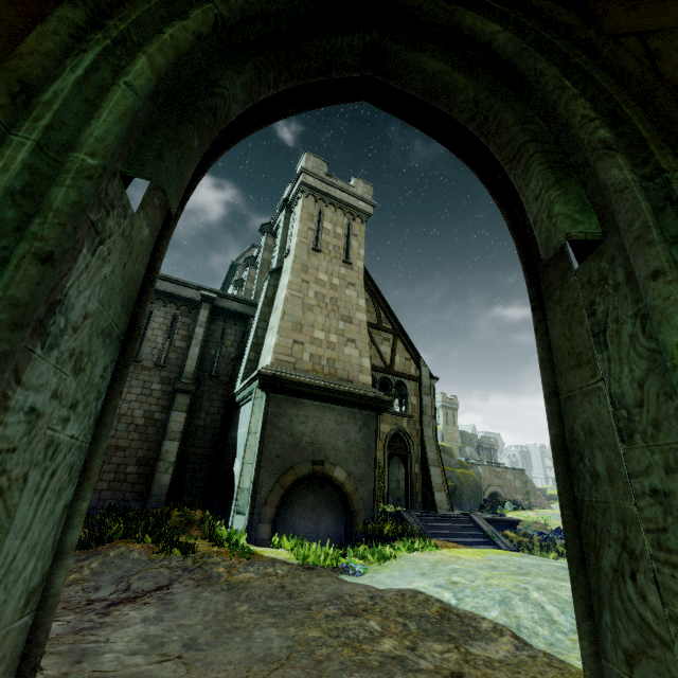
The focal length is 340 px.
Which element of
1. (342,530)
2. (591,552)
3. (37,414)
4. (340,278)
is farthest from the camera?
(340,278)

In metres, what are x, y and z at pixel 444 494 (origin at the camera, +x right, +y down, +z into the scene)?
(4.93, 7.25, 15.84)

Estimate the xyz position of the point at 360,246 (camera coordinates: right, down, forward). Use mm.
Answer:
(1073, -4580, 16750)

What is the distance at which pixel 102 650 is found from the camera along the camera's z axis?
3.88 meters

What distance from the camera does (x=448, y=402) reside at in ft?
190

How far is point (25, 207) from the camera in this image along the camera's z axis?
2.35ft

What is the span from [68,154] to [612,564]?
1.77 metres

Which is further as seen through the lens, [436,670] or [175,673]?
[436,670]

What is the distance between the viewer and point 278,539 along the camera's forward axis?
8.89 metres

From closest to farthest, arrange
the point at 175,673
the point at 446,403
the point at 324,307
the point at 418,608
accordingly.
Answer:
the point at 175,673, the point at 418,608, the point at 324,307, the point at 446,403

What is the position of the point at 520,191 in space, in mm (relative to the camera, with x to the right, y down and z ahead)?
(702, -571, 1310)

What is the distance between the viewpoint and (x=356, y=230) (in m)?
17.0

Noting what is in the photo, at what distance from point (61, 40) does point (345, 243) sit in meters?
16.0

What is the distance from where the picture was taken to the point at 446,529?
13750 mm

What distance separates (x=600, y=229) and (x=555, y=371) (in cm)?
52

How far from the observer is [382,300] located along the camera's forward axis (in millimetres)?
19078

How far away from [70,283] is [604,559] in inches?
64.6

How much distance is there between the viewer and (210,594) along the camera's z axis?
5.98 metres

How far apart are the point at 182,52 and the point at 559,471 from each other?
1.86 meters

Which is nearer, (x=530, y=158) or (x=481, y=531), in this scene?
(x=530, y=158)

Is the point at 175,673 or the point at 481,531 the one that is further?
the point at 481,531

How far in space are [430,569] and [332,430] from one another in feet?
16.7

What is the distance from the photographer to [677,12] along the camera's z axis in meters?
1.23
